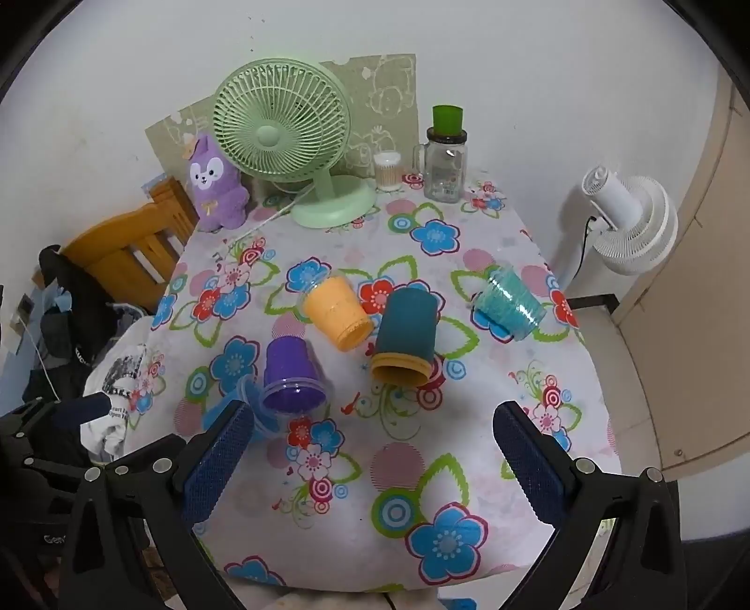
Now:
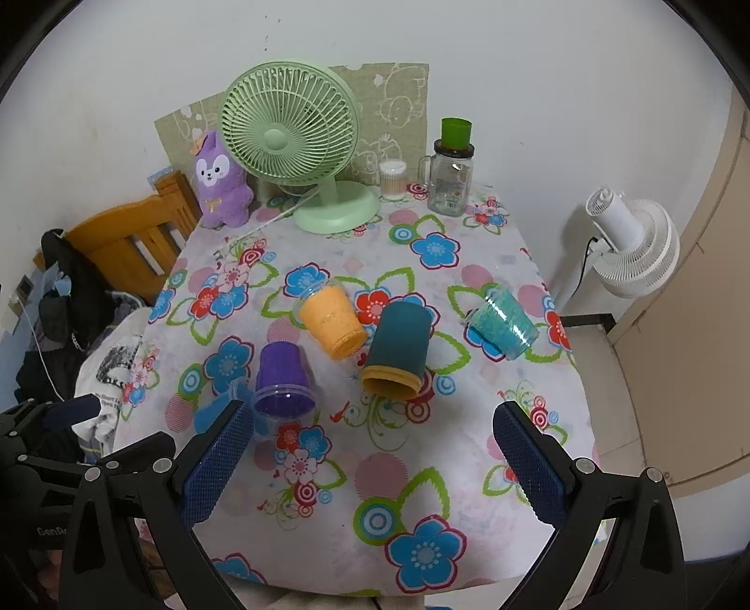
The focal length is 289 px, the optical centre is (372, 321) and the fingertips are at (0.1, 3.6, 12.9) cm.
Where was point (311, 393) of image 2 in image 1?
[319, 385]
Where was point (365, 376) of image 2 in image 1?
[374, 364]
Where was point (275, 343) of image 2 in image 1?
[281, 338]
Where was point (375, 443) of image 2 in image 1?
[389, 433]
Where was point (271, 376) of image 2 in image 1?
[278, 372]
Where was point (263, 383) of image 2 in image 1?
[271, 379]
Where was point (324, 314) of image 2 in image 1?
[328, 306]
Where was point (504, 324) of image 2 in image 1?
[510, 303]
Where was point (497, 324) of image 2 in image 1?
[503, 304]
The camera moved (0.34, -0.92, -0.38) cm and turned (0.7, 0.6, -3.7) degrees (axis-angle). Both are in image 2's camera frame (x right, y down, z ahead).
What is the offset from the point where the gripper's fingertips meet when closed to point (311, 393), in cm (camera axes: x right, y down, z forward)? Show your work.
Match in image 1: (319, 385)
Lens distortion: small
Without the rotation = (319, 385) rotated by (-0.7, -0.6, 3.7) degrees = (312, 385)
Disparity in y = 385 - 393 = -8 px, too small to triangulate
Depth ≈ 29.7 cm
Right of the camera ≈ -6.6 cm
Down from the camera ≈ 7.7 cm
Offset = (right, down, depth) - fingertips = (-6.6, 7.7, 29.7) - (0.1, 3.6, 12.9) = (-6.7, 4.1, 16.8) cm
Between the fingers? no
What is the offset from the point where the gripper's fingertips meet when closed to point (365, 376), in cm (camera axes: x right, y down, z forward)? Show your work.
Match in image 1: (374, 364)
Lens distortion: small
Without the rotation = (374, 364) rotated by (-0.7, -0.6, 3.7) degrees = (368, 368)
Disparity in y = 368 - 376 = -8 px, too small to triangulate
Depth ≈ 30.5 cm
Right of the camera = (x - centre x) · depth / focal length = (365 - 372) · 30.5 / 289 = -0.7 cm
Down from the camera = (y - centre y) · depth / focal length = (376 - 321) · 30.5 / 289 = 5.8 cm
Offset = (right, down, depth) - fingertips = (-0.7, 5.8, 30.5) - (0.1, 3.6, 12.9) = (-0.8, 2.2, 17.6) cm
Between the fingers? no
